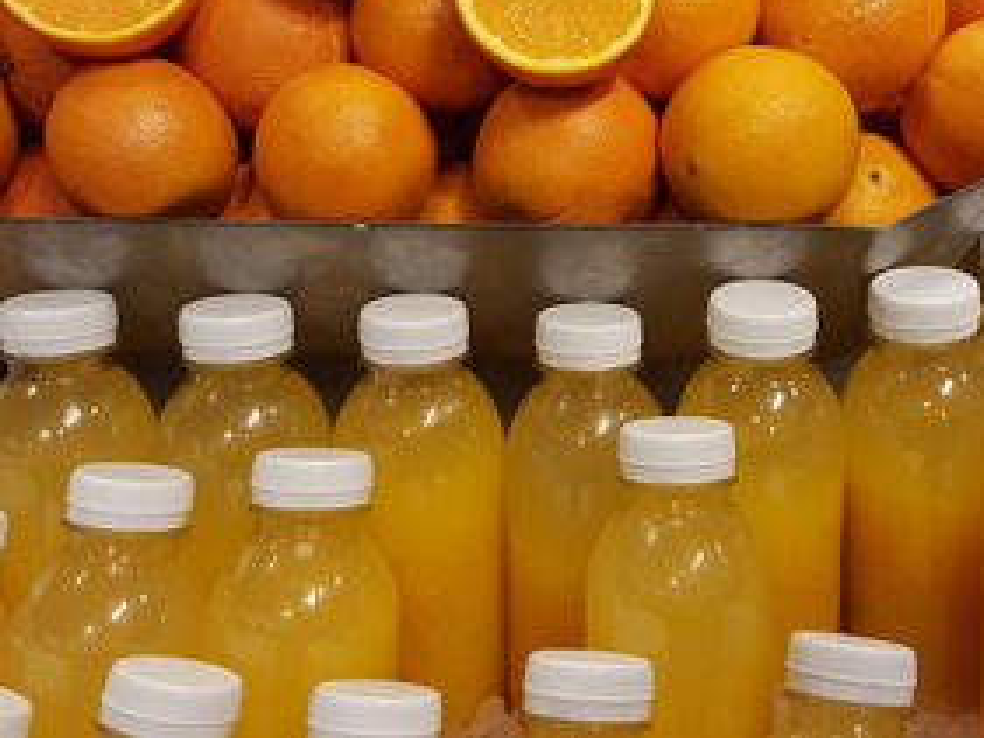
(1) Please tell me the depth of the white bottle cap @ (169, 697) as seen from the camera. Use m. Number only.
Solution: 0.861
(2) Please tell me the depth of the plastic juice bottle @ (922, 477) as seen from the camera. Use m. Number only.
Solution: 1.047
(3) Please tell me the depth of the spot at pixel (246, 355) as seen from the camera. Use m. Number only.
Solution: 1.045
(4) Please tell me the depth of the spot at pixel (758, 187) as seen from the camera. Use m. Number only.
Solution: 1.130
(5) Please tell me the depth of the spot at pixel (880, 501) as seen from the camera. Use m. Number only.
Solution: 1.056
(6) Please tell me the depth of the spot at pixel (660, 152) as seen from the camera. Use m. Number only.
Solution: 1.171
